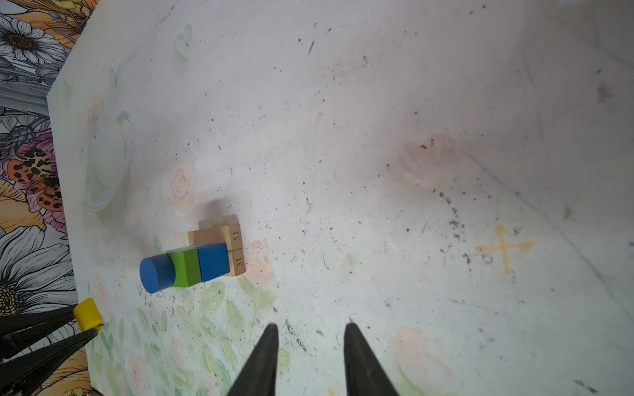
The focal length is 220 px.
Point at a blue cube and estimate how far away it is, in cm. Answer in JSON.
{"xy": [212, 253], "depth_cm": 21.7}
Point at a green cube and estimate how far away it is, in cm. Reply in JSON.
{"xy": [183, 256], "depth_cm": 19.5}
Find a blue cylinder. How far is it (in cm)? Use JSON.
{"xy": [157, 271], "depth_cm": 19.0}
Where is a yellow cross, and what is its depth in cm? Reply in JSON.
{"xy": [500, 230], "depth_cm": 12.9}
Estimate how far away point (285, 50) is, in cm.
19.3
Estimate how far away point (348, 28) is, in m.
0.164
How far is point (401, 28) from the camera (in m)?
0.147
